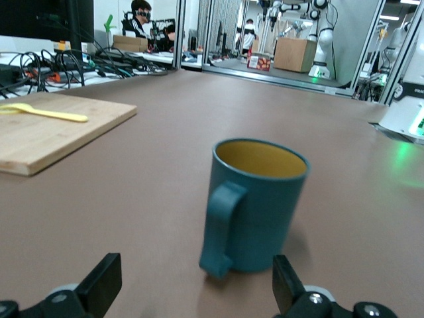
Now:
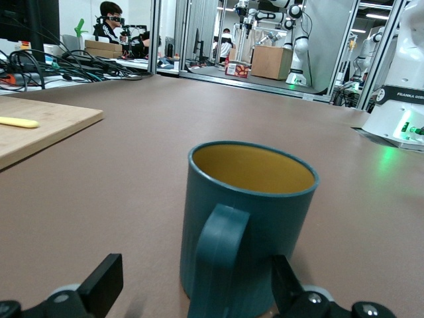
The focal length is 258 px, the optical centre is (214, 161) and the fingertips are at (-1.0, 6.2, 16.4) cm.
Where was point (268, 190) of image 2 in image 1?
[269, 175]
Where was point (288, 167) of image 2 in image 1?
[288, 159]
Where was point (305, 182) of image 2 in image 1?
[298, 170]
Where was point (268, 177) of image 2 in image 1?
[273, 167]
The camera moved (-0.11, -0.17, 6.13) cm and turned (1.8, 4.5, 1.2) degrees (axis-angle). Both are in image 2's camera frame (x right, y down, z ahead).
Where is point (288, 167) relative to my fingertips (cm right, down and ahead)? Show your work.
In image 1: (288, 159)
Lens distortion: small
With the camera's turn undone = (288, 159) rotated by (-1.8, -4.5, -1.2) degrees = (267, 166)
Disparity in x = 267 - 288 = -21 px
Pixels from centre = 267 - 214 = 53 px
Depth = (focal length * move right - pixels from centre * move ahead) / disparity = (258 * (-0.11) - 53 * 6.13) / (-21) = (-28.38 - 324.89) / (-21) = -353.27 / (-21) = 16.8 cm
Right of the camera = (x - centre x) * depth / focal length = (288 - 214) * 16.8 / 258 = 4.8 cm
Down from the camera = (y - centre y) * depth / focal length = (167 - 161) * 16.8 / 258 = 0.4 cm
From the fingertips = (right, down, depth) - fingertips = (4.8, 0.4, 16.8) - (-1.0, 6.2, 16.4) = (5.8, -5.8, 0.4) cm
If I closed now, would that point be between the fingertips? no
